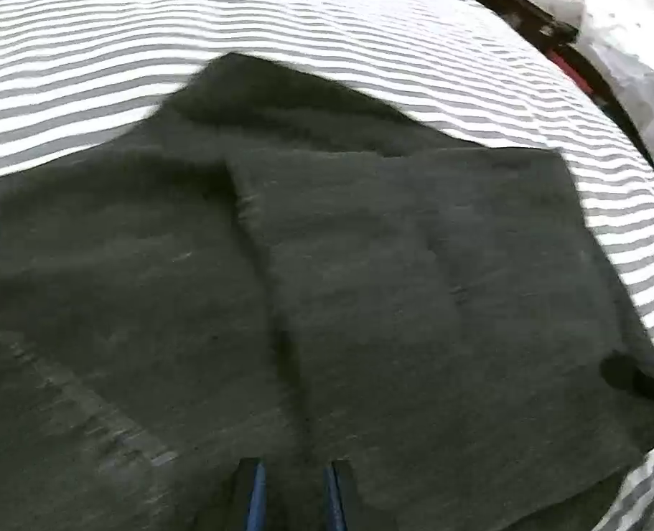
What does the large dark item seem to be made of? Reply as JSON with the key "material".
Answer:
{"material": "fabric"}
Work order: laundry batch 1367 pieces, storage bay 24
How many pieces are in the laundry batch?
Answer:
1367 pieces
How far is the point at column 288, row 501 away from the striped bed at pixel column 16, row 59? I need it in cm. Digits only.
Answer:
23.7
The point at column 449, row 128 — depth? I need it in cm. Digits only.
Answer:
23.6
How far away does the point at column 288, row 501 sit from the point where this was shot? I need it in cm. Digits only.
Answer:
10.2
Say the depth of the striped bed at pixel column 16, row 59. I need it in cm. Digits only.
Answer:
16.8
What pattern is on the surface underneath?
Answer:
Grey and white stripes
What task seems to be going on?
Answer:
The gripper seems to be folding or spreading out a dark piece of cloth.
